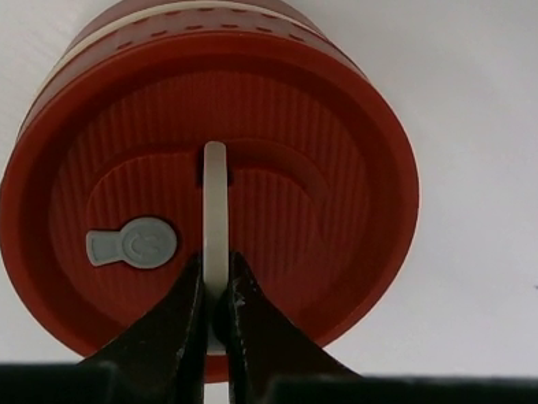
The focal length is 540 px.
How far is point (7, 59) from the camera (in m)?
0.19
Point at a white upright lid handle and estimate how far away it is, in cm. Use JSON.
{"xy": [215, 202], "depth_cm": 12.9}
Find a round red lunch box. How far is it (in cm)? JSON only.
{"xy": [296, 186], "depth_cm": 14.3}
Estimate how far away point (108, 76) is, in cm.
12.5
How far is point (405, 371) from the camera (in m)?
0.30
